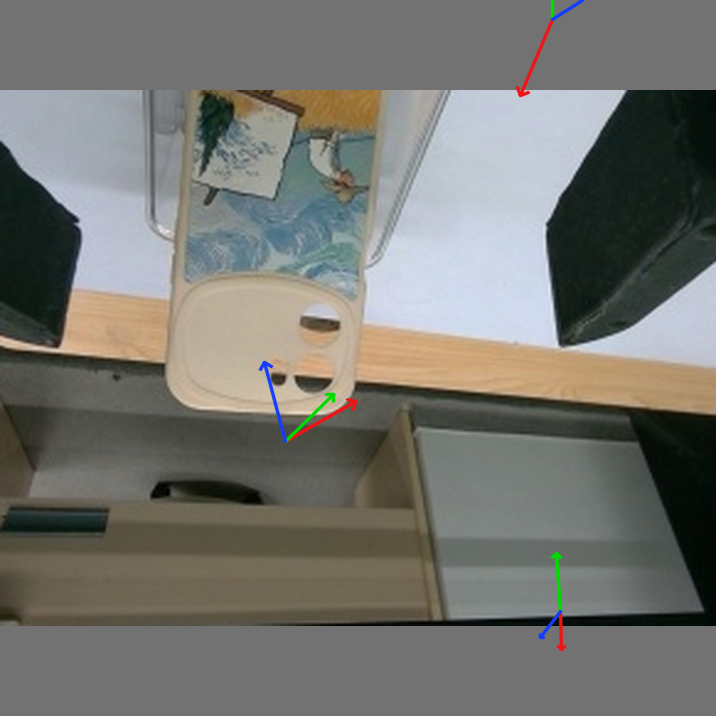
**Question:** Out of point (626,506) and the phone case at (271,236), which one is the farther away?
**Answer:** point (626,506)

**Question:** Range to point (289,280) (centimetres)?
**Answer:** roughly 22 centimetres

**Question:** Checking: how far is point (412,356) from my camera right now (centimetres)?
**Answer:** roughly 45 centimetres

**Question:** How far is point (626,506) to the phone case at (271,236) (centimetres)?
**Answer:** roughly 175 centimetres

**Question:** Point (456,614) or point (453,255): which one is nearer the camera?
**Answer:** point (453,255)

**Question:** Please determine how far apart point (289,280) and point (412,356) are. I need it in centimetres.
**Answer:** roughly 24 centimetres

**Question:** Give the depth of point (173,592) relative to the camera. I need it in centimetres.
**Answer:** roughly 119 centimetres

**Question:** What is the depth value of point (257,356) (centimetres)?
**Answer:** roughly 23 centimetres

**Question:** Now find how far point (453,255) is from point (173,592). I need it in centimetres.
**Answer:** roughly 114 centimetres

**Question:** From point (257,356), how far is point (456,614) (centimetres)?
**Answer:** roughly 129 centimetres

